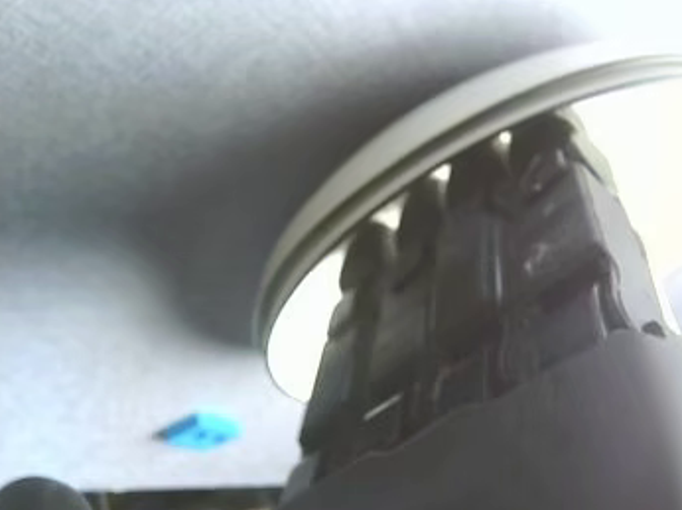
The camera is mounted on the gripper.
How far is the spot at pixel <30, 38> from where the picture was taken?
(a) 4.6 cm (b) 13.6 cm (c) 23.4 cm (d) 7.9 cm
b
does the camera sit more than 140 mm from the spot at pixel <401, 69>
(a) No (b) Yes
b
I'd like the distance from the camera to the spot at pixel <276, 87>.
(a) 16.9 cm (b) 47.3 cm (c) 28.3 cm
a
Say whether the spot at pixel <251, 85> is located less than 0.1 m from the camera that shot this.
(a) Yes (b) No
b
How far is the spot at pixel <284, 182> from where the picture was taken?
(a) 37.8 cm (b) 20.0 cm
b
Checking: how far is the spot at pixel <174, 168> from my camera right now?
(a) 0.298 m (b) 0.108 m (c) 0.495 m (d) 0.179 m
d
